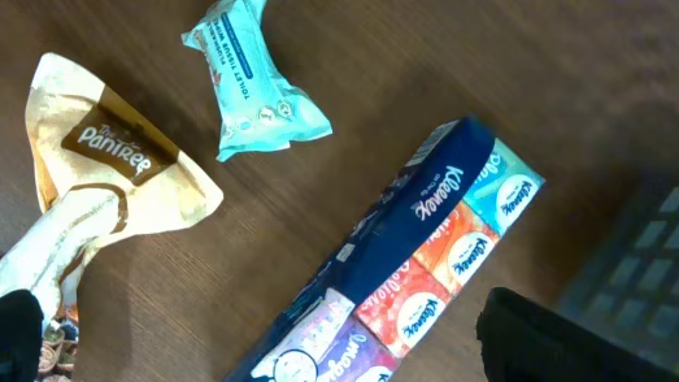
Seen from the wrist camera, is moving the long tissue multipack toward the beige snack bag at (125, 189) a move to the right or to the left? left
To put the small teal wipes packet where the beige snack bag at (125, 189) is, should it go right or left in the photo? left
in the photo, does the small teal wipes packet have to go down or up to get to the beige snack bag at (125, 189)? down
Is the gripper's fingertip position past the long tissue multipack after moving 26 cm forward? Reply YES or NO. YES
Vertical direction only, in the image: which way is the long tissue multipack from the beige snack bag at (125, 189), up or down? down
